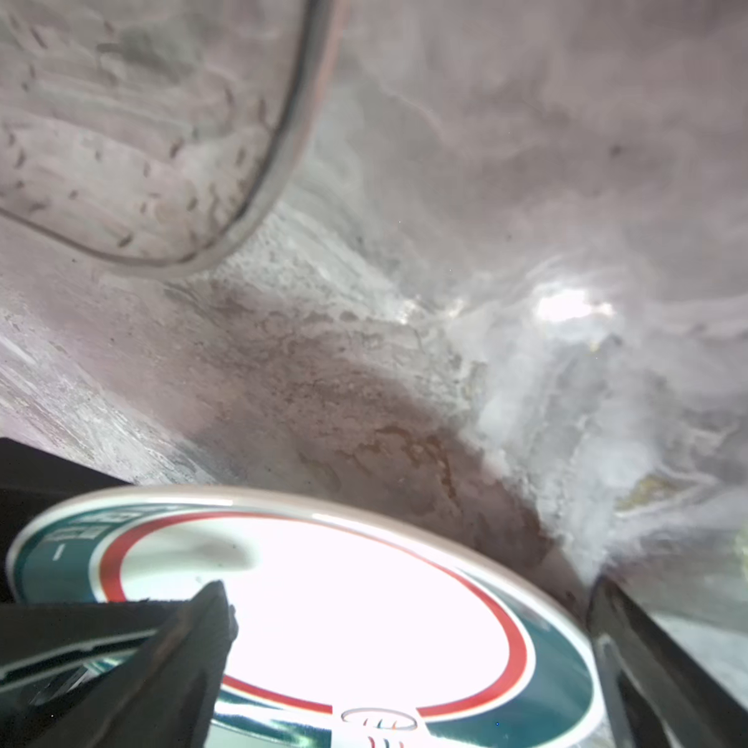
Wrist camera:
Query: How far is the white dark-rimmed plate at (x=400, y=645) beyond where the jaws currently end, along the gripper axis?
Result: 16 millimeters
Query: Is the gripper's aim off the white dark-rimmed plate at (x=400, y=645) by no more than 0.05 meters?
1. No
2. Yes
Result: 2.
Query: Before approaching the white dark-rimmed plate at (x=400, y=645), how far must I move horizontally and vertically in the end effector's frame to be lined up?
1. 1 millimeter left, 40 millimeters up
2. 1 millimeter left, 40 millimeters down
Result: 2.
